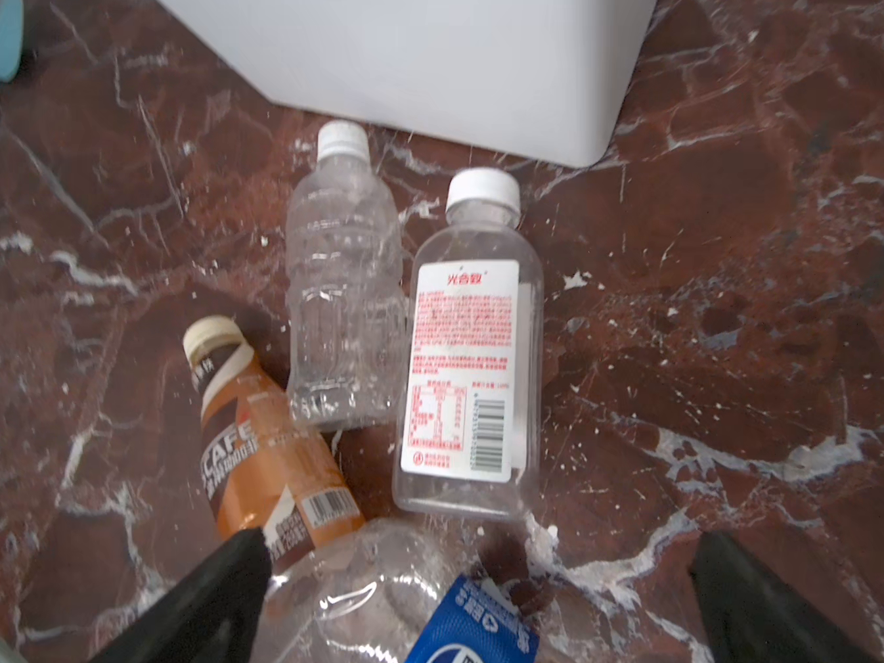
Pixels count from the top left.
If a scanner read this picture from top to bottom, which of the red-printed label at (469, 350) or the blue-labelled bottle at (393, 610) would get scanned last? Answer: the blue-labelled bottle
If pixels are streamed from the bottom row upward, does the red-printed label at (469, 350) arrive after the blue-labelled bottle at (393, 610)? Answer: yes
